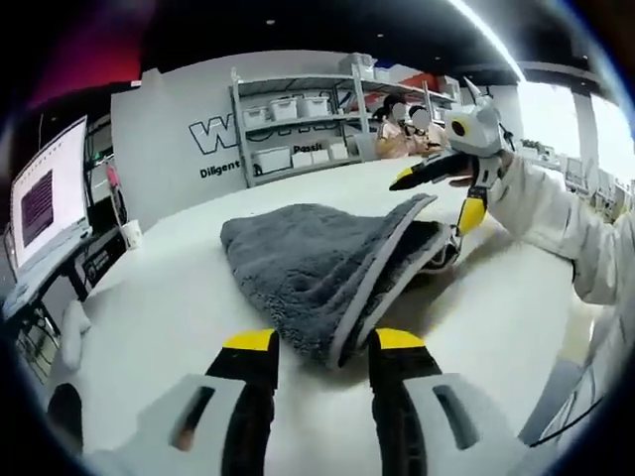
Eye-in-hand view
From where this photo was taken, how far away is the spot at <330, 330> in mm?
118mm

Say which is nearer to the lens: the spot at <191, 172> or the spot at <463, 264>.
The spot at <463, 264>

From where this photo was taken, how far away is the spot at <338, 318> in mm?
123mm

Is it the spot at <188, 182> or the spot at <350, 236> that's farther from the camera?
The spot at <188, 182>

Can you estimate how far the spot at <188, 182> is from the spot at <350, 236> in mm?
2732mm

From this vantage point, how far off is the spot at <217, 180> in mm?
2413mm

